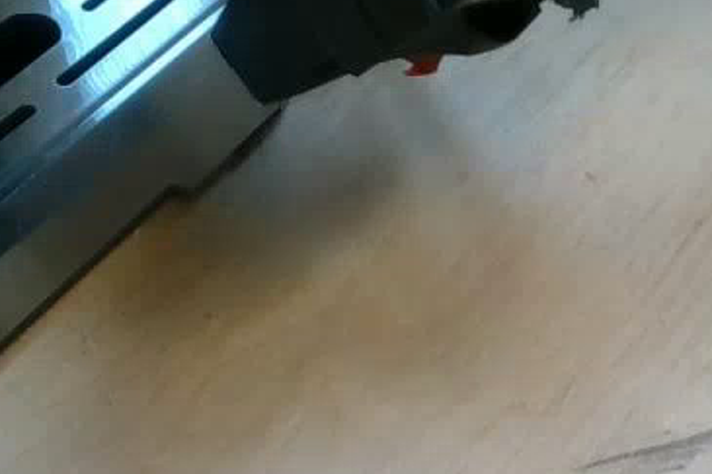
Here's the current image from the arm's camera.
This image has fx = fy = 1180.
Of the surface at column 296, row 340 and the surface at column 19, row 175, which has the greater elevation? surface at column 19, row 175
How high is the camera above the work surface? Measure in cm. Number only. 30.8
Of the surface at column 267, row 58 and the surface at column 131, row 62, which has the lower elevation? surface at column 131, row 62
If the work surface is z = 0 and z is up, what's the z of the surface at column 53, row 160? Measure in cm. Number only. 5.6
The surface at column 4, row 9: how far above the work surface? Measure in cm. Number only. 5.7
